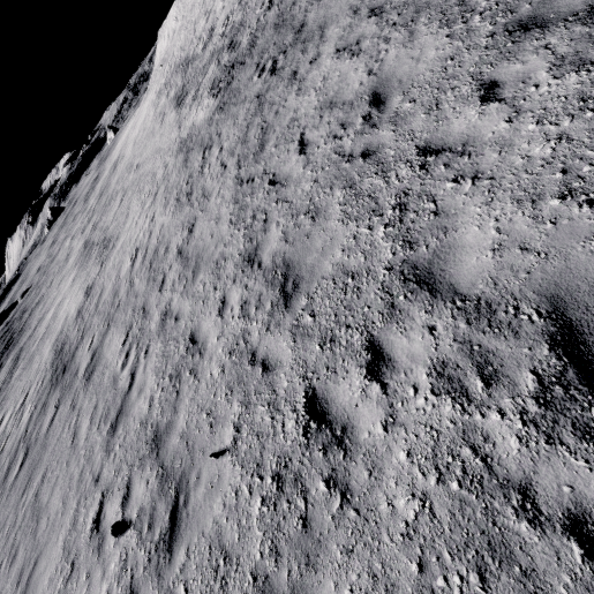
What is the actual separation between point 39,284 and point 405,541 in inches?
2178

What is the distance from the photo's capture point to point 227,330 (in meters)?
7.21

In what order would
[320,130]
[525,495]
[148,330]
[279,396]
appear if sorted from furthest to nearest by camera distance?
1. [148,330]
2. [320,130]
3. [279,396]
4. [525,495]

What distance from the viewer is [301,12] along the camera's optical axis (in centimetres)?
1355

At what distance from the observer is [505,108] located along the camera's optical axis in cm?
501

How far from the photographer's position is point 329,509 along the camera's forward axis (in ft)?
13.6

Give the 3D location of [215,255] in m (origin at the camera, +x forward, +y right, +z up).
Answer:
(9.22, -2.11, 1.06)

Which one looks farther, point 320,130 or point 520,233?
point 320,130

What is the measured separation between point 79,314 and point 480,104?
1892 centimetres

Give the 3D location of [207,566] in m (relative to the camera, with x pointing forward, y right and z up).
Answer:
(4.92, -1.21, -3.58)

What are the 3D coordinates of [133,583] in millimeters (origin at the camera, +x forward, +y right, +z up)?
(5776, -2611, -4521)

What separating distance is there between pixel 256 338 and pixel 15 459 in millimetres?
13790

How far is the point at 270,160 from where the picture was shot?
9457 millimetres

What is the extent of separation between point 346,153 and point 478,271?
12.9 feet

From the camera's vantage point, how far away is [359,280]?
5.40 metres

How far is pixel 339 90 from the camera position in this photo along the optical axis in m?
8.55

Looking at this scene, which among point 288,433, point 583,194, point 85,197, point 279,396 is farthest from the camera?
point 85,197

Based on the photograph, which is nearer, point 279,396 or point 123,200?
point 279,396

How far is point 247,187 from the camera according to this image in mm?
9736

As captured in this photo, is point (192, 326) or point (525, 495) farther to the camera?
point (192, 326)

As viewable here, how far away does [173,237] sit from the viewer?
12.3m

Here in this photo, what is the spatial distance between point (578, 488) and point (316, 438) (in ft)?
8.37

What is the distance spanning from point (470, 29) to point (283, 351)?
20.2 feet
